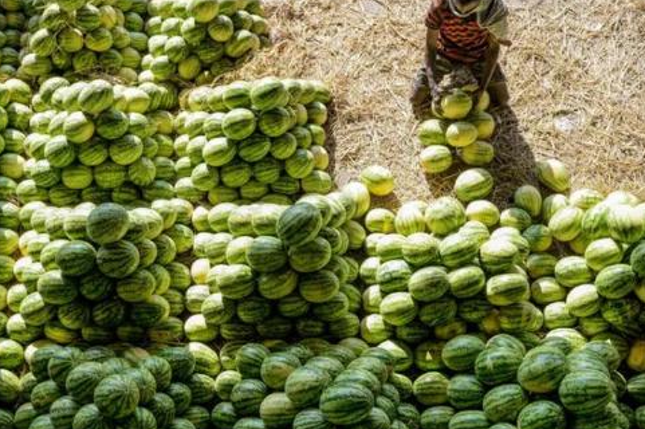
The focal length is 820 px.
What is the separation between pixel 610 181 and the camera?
5.82 metres

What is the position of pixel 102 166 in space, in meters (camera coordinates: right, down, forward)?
(-1.49, -0.32, 5.50)

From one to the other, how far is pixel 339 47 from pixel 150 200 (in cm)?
213

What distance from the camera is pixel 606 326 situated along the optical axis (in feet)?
16.3

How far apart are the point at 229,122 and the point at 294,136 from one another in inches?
19.5

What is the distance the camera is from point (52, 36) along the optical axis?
6187 mm

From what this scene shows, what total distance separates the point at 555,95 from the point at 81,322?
3.90 m

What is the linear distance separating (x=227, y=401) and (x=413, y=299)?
1.26 meters

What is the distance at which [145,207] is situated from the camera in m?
5.53

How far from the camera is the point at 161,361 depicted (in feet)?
15.1

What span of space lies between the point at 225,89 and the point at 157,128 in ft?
2.12

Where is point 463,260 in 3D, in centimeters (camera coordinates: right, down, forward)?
(86, 28, 500)

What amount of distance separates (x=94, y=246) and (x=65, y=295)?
344 mm

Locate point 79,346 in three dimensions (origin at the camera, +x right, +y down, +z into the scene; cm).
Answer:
(-148, 80, 494)

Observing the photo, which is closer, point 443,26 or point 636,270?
point 636,270

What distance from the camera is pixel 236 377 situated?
15.7 ft

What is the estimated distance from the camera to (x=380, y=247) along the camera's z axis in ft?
17.3

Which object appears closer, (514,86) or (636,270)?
(636,270)

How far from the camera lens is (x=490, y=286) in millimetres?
4949

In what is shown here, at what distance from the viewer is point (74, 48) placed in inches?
246

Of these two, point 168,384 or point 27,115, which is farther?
point 27,115
